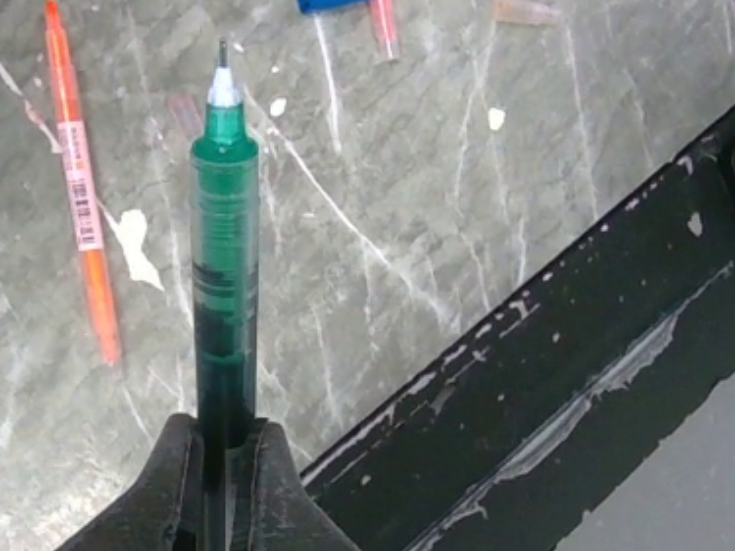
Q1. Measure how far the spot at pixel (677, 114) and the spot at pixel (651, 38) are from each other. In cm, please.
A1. ~4.0 cm

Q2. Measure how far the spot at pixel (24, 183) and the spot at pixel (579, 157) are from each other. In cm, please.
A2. ~25.7 cm

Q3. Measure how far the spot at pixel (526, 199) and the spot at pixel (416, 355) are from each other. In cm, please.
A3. ~9.2 cm

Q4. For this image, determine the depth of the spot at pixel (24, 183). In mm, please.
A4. Somewhere near 312 mm.

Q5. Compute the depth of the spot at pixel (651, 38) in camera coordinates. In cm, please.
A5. I'd say 44.1 cm.

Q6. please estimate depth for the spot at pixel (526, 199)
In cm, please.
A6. That's 41.3 cm.

